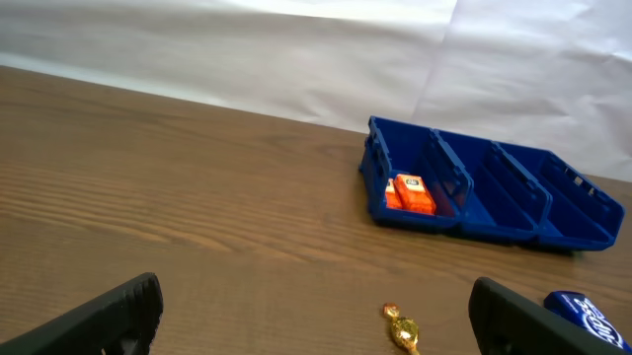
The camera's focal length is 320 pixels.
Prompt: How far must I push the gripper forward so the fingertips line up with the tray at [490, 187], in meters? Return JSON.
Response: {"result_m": 0.346}

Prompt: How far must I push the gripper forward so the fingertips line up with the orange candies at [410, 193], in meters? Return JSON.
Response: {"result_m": 0.291}

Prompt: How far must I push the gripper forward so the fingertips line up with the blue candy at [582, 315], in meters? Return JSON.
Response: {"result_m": 0.152}

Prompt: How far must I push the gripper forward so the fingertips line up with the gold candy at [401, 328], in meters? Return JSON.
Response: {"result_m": 0.115}

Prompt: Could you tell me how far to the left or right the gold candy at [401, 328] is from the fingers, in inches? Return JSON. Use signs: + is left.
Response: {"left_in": -2.7}

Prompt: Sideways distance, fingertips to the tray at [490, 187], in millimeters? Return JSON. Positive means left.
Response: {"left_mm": -237}

